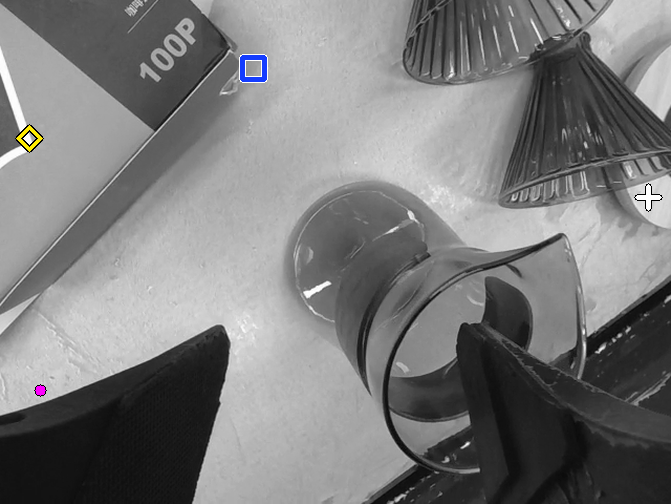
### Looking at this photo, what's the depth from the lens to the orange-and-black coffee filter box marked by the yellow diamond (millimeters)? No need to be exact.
154 mm

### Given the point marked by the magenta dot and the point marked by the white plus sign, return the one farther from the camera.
the point marked by the white plus sign

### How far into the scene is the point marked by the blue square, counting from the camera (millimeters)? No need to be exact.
216 mm

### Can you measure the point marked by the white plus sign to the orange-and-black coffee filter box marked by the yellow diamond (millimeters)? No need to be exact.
314 mm

